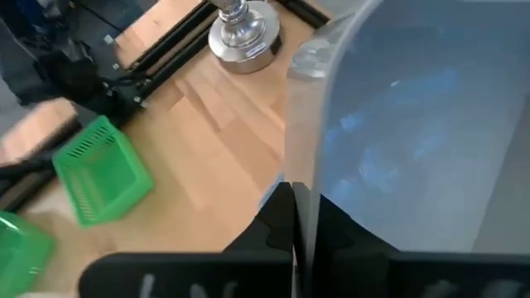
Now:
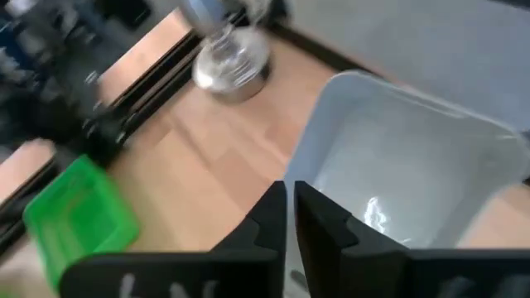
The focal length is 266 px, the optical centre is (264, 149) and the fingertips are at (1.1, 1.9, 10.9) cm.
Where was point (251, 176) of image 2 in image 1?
[256, 144]
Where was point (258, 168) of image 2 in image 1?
[263, 137]
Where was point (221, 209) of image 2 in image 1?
[229, 172]
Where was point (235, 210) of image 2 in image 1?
[242, 173]
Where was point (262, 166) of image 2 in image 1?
[266, 135]
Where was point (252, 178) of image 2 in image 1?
[258, 145]
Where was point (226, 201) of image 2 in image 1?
[234, 165]
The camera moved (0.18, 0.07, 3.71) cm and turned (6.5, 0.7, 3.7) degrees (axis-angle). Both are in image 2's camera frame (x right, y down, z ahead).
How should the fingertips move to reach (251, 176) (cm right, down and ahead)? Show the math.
Same point in image 1: (256, 144)
Lens distortion: small
Corrected for the turn = (256, 144) rotated by (-6.5, -0.7, -3.7) degrees = (253, 175)
Shift in x = 253 - 251 = 2 px, too small to triangulate
Depth by eye ~ 37.0 cm
Right of the camera = (x - centre x) * depth / focal length = (251 - 264) * 37.0 / 266 = -1.8 cm
Down from the camera = (y - centre y) * depth / focal length = (176 - 149) * 37.0 / 266 = 3.8 cm
Offset = (right, down, depth) - fingertips = (-1.8, 3.8, 37.0) - (1.1, 1.9, 10.9) = (-2.9, 1.9, 26.1) cm
Is that point where the fingertips would close? no
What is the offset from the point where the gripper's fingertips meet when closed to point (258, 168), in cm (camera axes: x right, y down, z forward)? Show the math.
Same point in image 1: (263, 137)
Lens distortion: small
Corrected for the turn = (263, 137) rotated by (-6.5, -0.7, -3.7) degrees = (260, 167)
Shift in x = 260 - 258 = 2 px, too small to triangulate
Depth by eye ~ 37.2 cm
Right of the camera = (x - centre x) * depth / focal length = (258 - 264) * 37.2 / 266 = -0.8 cm
Down from the camera = (y - centre y) * depth / focal length = (168 - 149) * 37.2 / 266 = 2.7 cm
Offset = (right, down, depth) - fingertips = (-0.8, 2.7, 37.2) - (1.1, 1.9, 10.9) = (-1.9, 0.8, 26.3) cm
Is that point where the fingertips would close? no
